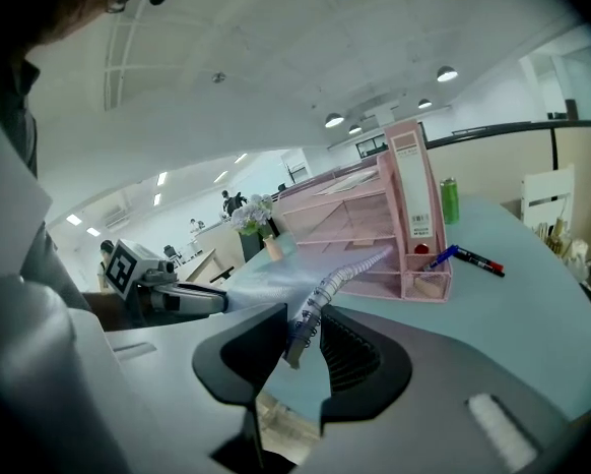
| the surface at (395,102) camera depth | 3.72 meters |
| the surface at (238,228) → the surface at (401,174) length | 0.50 meters |
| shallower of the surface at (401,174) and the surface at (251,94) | The surface at (401,174) |
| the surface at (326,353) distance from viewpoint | 0.09 meters |
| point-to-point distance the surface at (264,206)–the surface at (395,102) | 6.84 meters |
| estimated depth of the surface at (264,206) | 0.57 meters |
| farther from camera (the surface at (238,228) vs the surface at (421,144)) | The surface at (238,228) |
